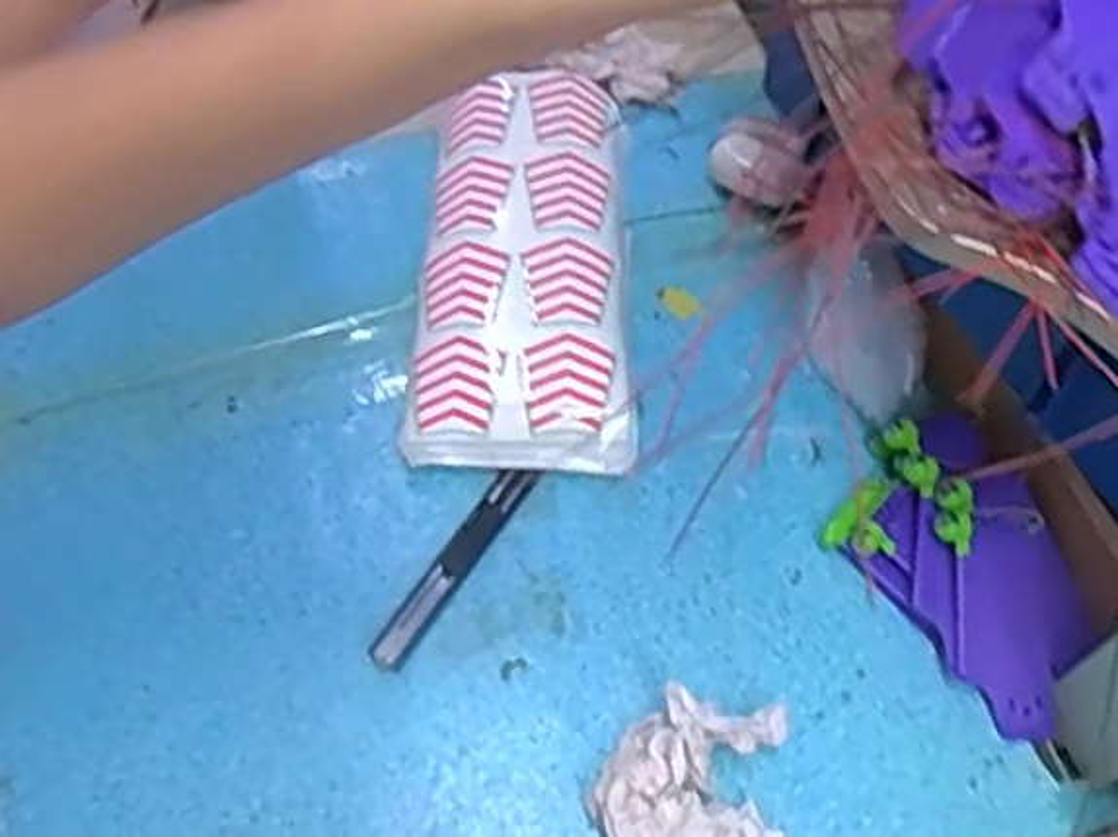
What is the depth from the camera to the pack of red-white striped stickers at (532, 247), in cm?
55.3
